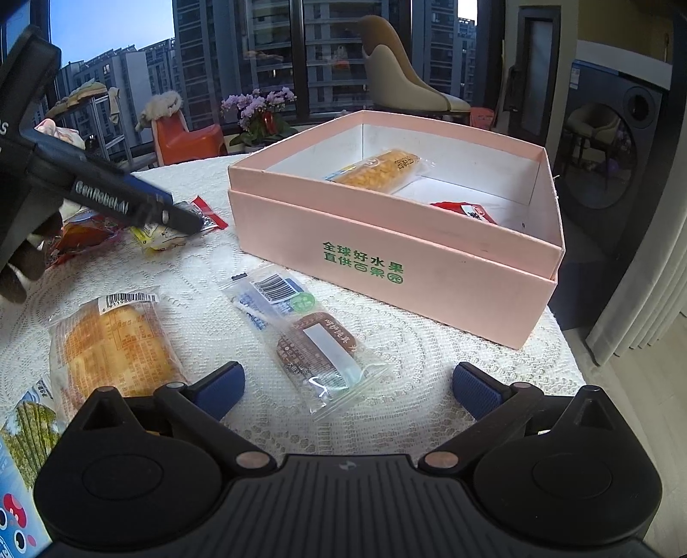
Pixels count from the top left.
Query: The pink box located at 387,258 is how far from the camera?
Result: 15.3 cm
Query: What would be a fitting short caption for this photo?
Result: Robot gripper sorting wrapped snacks
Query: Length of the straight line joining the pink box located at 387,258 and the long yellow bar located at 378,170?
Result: 12.6 cm
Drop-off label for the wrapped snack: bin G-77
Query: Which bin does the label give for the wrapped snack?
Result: The label says the wrapped snack goes in bin G-77.
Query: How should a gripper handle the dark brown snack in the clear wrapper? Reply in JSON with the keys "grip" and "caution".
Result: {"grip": "close gently on both sides of the snack", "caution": "avoid crushing it or tearing the wrapper"}
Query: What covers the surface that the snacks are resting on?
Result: A white, lace-patterned tablecloth covers it.
